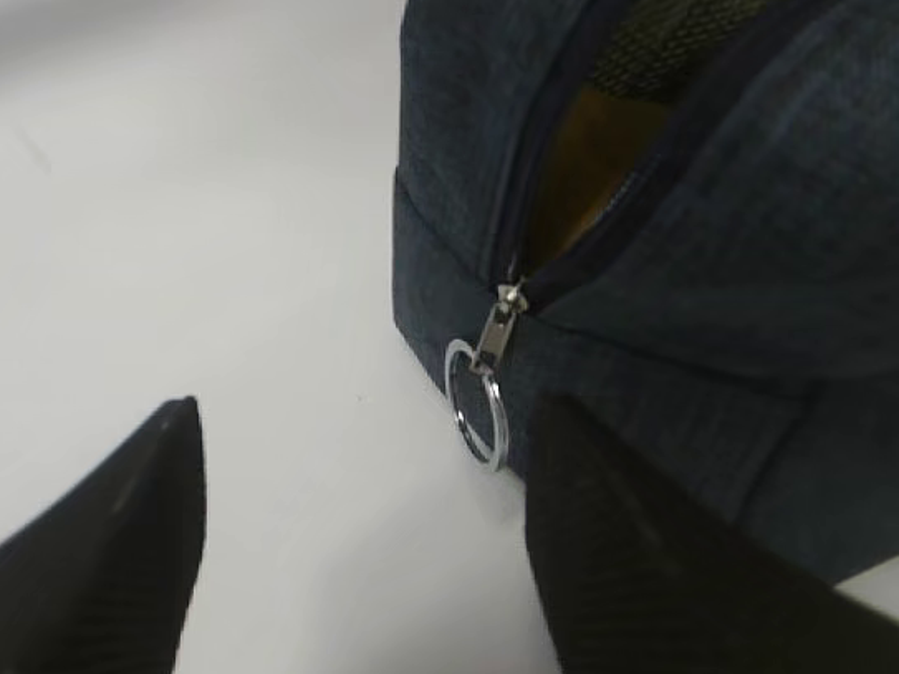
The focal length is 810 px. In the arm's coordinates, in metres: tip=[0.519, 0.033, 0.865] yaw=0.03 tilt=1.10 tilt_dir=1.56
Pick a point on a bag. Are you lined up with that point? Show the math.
Bag: at (646, 179)
Spot straight below the gripper: (330, 654)
Offset right in the image ≈ 0.035 m
Offset up in the image ≈ 0.021 m
Image right, in the arm's axes = (cos(yaw), sin(yaw)) = (cos(0.03), sin(0.03)) = (1.000, 0.030)
Image up, in the arm's axes = (-sin(yaw), cos(yaw)) = (-0.030, 1.000)
Move = offset right · image right + offset up · image up = 0.035 · (1.000, 0.030) + 0.021 · (-0.030, 1.000) = (0.034, 0.022) m
New position = tip + move = (0.519, 0.033) + (0.034, 0.022) = (0.553, 0.055) m
Length of the move = √(0.034² + 0.022²) = 0.040 m
Lined up (within 0.02 m)? 0.040 ≥ 0.02, so no
